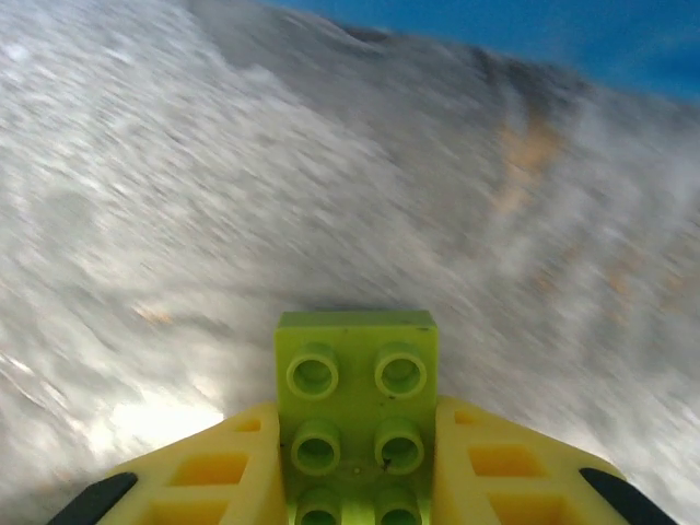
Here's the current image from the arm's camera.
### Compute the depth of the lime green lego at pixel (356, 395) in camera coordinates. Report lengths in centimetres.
Approximately 8 centimetres.

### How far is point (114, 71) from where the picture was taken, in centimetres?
It's about 9 centimetres away.

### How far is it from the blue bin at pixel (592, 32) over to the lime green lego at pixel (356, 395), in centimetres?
9 centimetres or so.

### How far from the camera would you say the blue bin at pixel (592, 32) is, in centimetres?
Around 9 centimetres.

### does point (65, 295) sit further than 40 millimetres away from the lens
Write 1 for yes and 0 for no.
1

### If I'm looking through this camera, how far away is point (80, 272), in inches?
Estimated at 4 inches.

